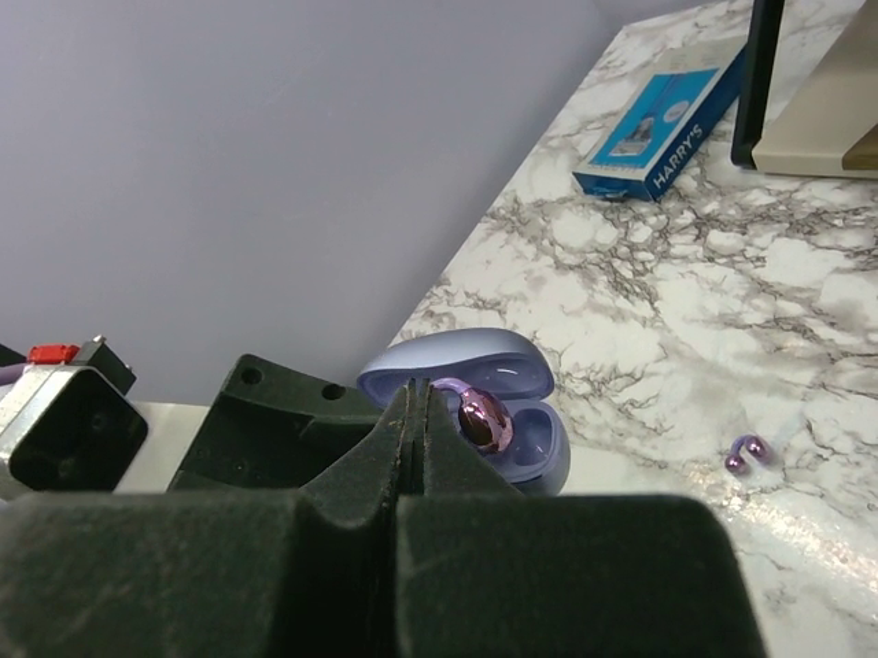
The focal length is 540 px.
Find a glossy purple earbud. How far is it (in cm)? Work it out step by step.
Pixel: (486, 421)
Edge pixels: (457, 378), (503, 450)
Size in pixels = √((503 - 457)² + (450 - 378)²) = 85 px
Physical size ≈ 2.3 cm
Distance = focal length · physical size / size in pixels = 540 · 2.3 / 85 = 14.6 cm
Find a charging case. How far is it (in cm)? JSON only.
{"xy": [498, 362], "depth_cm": 15.5}
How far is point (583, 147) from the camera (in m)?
0.702
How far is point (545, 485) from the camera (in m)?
0.153
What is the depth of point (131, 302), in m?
0.639
